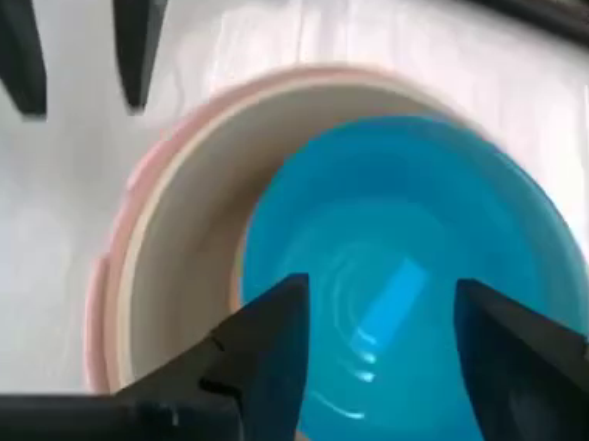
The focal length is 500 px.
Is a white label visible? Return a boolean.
false
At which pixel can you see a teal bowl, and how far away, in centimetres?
(411,254), 22 cm
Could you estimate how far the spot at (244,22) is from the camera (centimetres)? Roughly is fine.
It's about 29 cm away.
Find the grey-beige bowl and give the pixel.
(186,232)
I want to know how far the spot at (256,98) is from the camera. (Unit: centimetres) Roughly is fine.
It's about 18 cm away.
